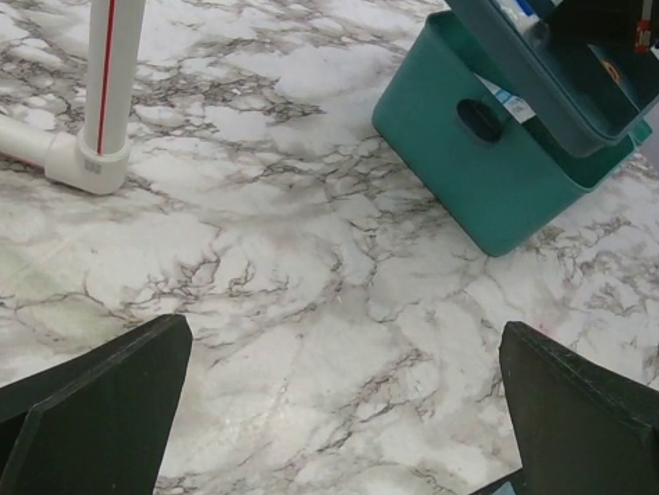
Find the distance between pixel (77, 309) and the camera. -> about 35.7 cm
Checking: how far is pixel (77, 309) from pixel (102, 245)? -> about 5.1 cm
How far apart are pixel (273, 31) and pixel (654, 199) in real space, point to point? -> about 57.5 cm
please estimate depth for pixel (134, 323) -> about 36.6 cm
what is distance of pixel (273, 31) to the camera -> about 59.5 cm
